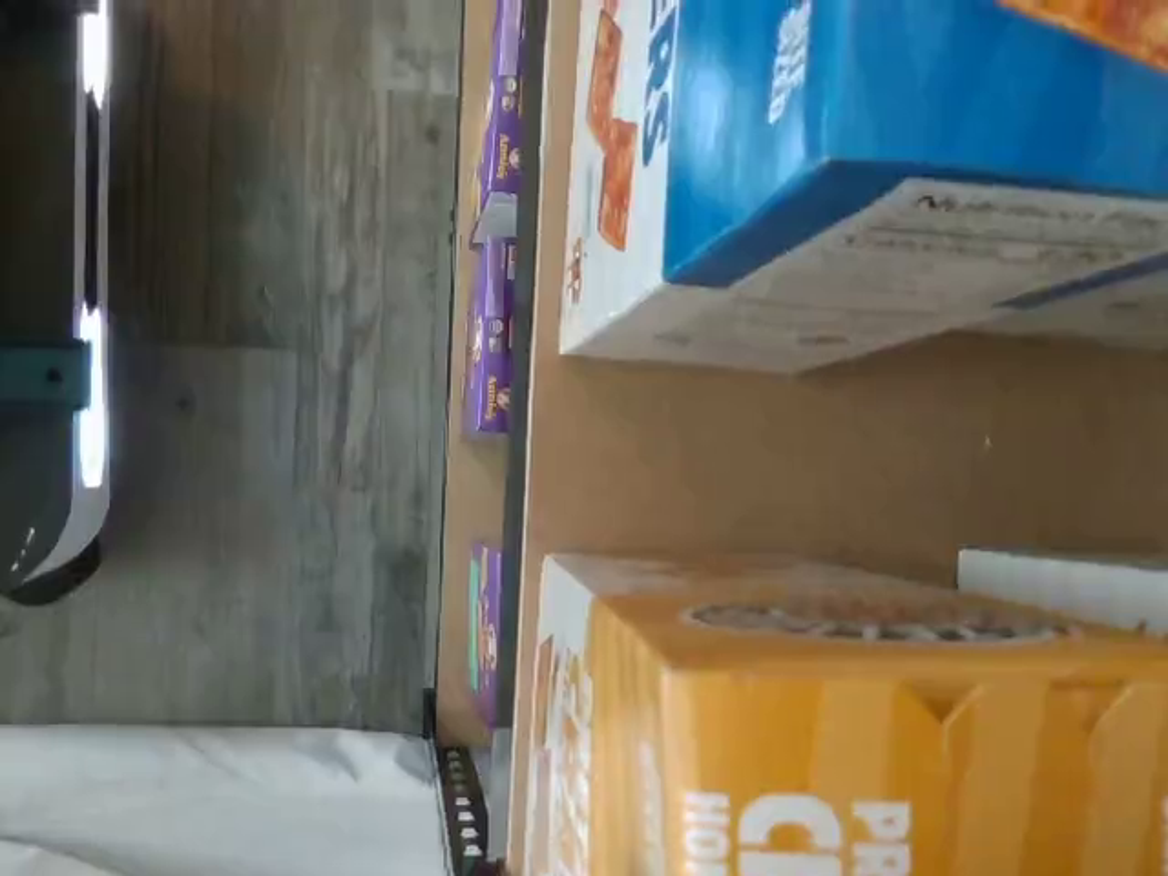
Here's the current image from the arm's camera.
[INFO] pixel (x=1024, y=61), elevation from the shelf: 21.5 centimeters.
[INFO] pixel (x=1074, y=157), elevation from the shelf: 21.4 centimeters.
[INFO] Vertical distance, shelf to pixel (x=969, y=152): 21.3 centimeters.
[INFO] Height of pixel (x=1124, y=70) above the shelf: 21.5 centimeters.
